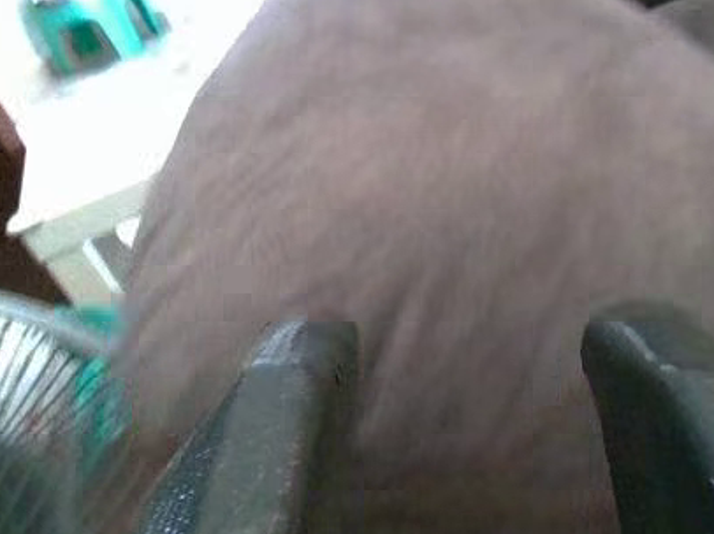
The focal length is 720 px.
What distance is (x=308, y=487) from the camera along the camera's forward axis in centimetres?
6.2

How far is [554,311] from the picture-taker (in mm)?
173

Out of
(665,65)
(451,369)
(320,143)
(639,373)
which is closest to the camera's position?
(639,373)

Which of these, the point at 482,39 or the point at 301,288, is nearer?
the point at 301,288

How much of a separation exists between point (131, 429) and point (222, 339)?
4.5 cm

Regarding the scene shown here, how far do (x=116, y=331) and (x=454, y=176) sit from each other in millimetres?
106

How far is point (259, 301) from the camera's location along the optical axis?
0.592ft

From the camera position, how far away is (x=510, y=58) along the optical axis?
0.748ft

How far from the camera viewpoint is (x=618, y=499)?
91mm

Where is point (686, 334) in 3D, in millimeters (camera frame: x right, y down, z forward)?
(40, 8, 82)

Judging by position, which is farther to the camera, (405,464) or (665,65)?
(665,65)

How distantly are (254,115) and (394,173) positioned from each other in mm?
67

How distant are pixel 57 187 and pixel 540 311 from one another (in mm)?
826

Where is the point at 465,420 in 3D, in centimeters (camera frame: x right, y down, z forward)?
(2.8, 3.9, 18.0)

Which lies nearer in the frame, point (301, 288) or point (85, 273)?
point (301, 288)

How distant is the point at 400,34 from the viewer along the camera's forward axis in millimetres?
254

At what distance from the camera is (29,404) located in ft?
1.283

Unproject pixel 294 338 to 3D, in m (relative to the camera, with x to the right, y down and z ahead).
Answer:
(-0.008, 0.009, 0.091)

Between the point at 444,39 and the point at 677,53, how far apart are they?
0.091 meters

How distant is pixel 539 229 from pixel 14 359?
0.990 ft

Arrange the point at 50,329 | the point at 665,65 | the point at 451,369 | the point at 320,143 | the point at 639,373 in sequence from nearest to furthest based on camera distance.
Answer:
1. the point at 639,373
2. the point at 451,369
3. the point at 320,143
4. the point at 665,65
5. the point at 50,329

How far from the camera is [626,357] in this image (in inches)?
3.31

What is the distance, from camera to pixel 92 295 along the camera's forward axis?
882 mm
